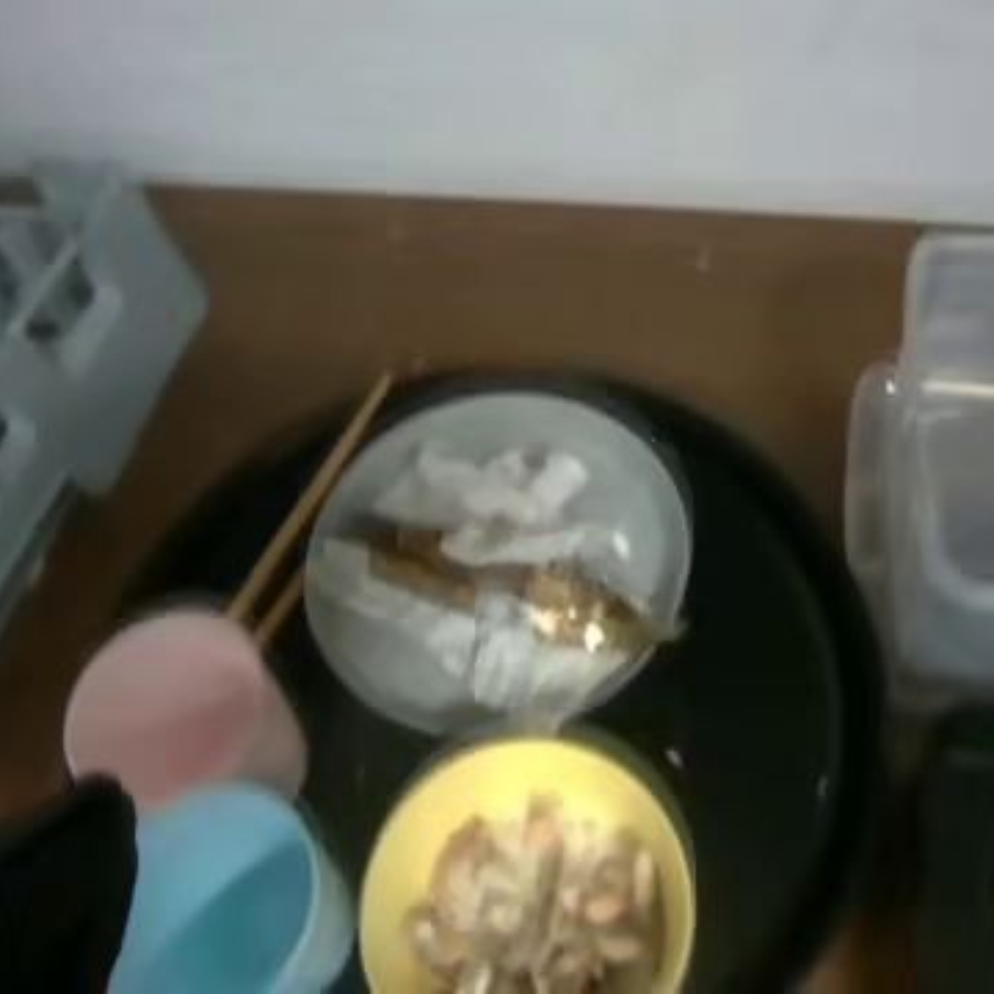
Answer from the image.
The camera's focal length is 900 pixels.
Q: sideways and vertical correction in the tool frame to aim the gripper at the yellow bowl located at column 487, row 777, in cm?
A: left 2.9 / down 18.0
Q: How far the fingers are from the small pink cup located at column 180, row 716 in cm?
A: 28.3
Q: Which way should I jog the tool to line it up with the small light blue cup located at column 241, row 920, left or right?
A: left
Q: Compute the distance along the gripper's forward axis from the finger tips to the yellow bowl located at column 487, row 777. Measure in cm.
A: 20.7
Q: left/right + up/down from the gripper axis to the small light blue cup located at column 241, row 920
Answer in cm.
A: left 11.4 / down 20.0
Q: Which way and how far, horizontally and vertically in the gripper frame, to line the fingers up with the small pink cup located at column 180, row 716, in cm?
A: left 14.2 / down 14.4
